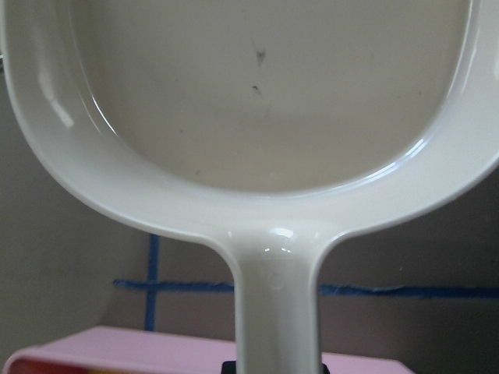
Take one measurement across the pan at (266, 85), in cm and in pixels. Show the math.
Real size ~ 16.9 cm
Edges: (64, 187), (469, 187)
Size in pixels = 469 - 64 = 405 px
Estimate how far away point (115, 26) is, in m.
0.189
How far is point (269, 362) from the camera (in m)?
0.125
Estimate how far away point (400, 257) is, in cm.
34.2
